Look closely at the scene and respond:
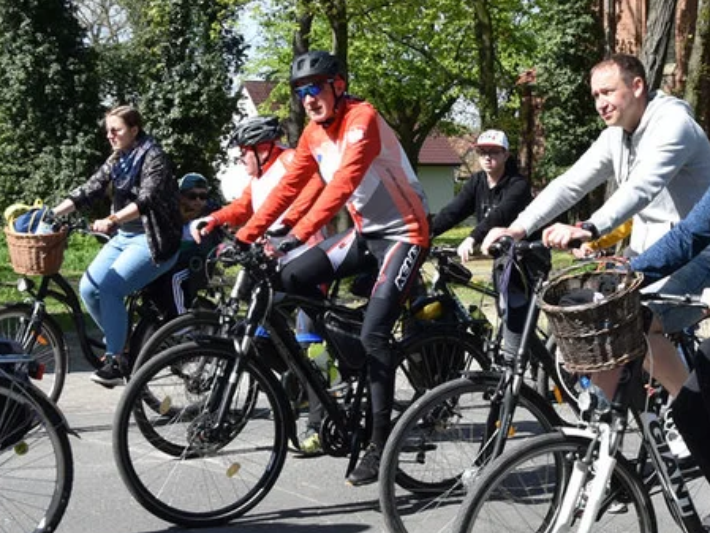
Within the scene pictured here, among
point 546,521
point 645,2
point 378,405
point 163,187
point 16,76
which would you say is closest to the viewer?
point 546,521

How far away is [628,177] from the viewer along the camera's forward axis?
6.28 metres

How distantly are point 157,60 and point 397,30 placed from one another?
724 centimetres

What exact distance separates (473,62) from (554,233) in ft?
126

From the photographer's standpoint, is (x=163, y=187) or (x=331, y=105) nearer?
(x=331, y=105)

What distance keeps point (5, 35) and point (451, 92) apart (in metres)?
14.5

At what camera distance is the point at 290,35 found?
1755 inches

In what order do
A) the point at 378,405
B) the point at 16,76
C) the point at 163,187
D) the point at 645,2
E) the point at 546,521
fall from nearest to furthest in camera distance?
the point at 546,521, the point at 378,405, the point at 163,187, the point at 16,76, the point at 645,2

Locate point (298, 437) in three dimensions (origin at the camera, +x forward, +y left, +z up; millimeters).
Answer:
(7097, 269, -819)

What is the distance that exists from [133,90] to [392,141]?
3845 cm

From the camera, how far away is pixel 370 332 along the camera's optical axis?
22.9 feet

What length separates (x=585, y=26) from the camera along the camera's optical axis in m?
42.2

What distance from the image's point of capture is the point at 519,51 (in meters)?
43.9

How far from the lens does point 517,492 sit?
4.52 metres

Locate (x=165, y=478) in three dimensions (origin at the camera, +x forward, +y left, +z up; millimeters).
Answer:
(6910, 872, -982)

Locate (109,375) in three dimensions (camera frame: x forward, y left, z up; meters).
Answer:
(10.33, 1.68, -0.75)

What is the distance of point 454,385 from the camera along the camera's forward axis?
18.9 feet

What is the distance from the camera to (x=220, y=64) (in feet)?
138

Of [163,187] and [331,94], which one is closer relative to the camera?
[331,94]

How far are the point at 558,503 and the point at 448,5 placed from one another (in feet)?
115

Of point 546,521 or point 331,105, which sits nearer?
point 546,521

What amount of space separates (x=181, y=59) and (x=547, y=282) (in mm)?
37840

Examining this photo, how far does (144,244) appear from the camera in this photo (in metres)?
9.97
